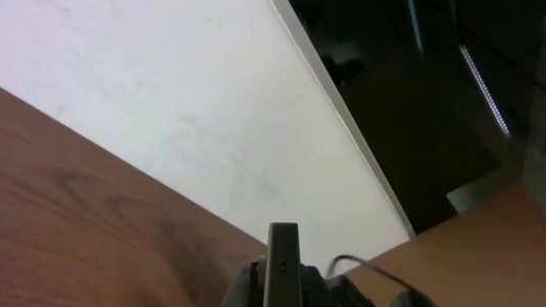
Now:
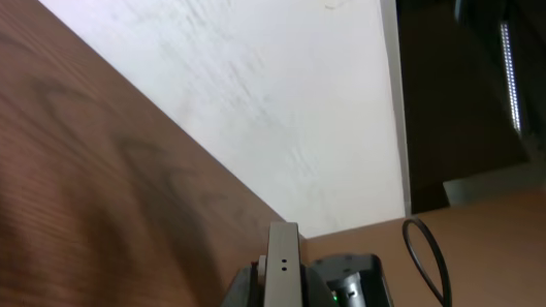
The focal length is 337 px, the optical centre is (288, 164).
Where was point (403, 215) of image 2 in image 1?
[406, 238]
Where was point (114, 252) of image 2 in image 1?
[175, 306]
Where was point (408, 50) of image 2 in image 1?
[360, 110]
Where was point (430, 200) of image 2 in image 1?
[428, 220]
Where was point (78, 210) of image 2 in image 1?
[148, 279]
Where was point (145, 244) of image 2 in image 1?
[194, 299]
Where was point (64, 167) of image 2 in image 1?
[135, 252]
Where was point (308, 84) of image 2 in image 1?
[289, 154]
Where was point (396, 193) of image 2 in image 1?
[394, 221]
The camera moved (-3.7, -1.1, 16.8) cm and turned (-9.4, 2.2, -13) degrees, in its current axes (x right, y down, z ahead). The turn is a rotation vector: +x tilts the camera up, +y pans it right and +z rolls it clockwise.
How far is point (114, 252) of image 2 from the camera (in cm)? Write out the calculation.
Match in image 1: (175, 306)
Lens distortion: small
With the camera's turn undone = (175, 306) rotated by (9.4, -2.2, 13) degrees = (144, 218)
Shift in y = 218 - 252 = -34 px
Pixels from centre = 218 - 164 = 54 px
Depth = (focal length * move down - pixels from centre * move ahead) / shift = (337 * (-1.1) - 54 * 16.8) / (-34) = (-370.7 - 907.2) / (-34) = -1277.9 / (-34) = 37.6 cm
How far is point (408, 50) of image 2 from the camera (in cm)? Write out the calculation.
Match in image 1: (360, 110)
Lens distortion: small
With the camera's turn undone = (360, 110) rotated by (9.4, -2.2, 13) degrees = (366, 69)
Shift in x = 366 - 408 = -42 px
Pixels from centre = 366 - 288 = 78 px
Depth = (focal length * move right - pixels from centre * move ahead) / shift = (337 * (-3.7) - 78 * 16.8) / (-42) = (-1246.9 - 1310.4) / (-42) = -2557.3 / (-42) = 60.9 cm
